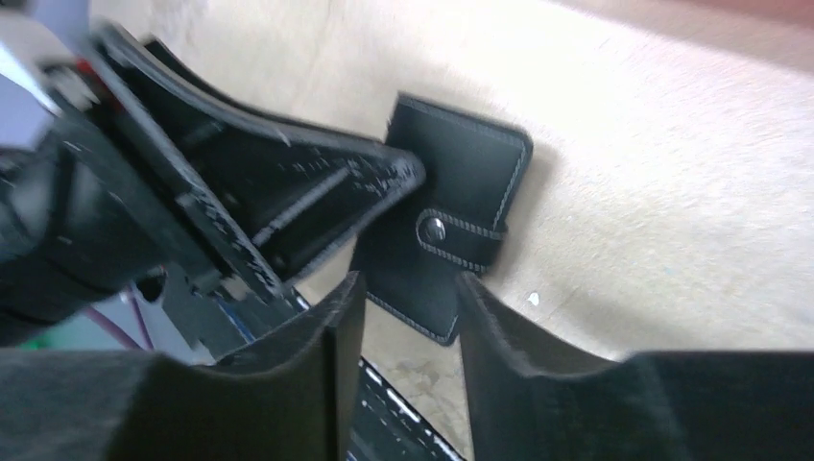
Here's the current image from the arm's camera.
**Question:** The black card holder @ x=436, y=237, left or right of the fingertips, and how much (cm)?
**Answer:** Should be 1.2 cm right.

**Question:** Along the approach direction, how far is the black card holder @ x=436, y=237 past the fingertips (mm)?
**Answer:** 40 mm from the fingertips.

